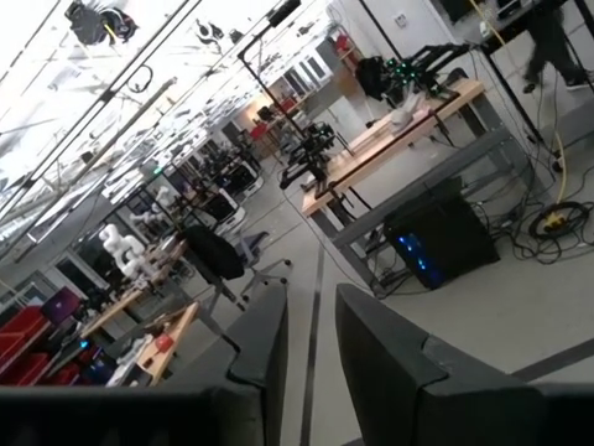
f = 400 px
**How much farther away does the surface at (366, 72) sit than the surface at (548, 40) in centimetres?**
Around 38 cm.

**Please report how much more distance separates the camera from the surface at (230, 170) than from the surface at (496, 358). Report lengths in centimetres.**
Around 289 cm.

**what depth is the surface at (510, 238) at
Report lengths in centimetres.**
Around 233 cm.

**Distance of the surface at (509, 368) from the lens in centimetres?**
Around 171 cm.

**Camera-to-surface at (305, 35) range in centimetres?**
Around 390 cm.

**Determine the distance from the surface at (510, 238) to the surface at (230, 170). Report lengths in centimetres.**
Around 315 cm.

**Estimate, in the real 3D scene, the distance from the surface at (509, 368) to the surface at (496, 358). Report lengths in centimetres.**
Around 8 cm.

